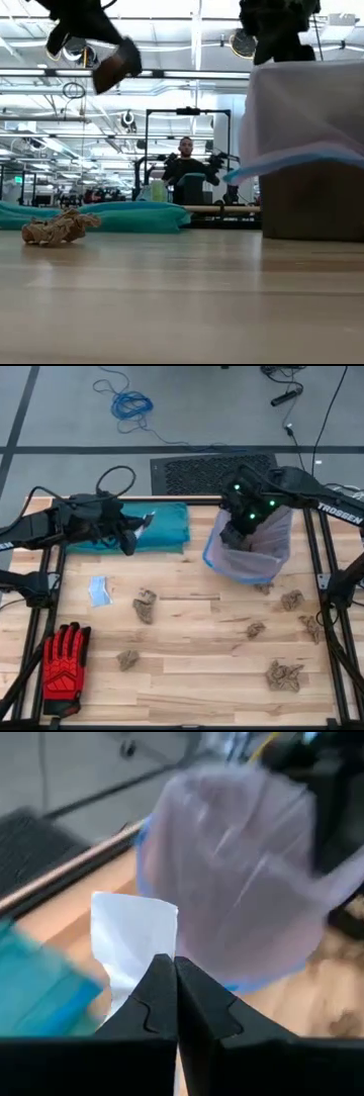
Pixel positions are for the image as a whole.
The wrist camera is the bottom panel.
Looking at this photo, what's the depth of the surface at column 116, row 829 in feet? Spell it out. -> seven feet
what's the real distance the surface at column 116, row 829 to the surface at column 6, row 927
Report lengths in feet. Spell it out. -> six feet
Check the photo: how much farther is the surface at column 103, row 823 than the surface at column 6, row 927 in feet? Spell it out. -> five feet
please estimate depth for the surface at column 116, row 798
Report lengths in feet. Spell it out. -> eight feet
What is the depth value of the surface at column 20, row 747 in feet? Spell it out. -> eight feet
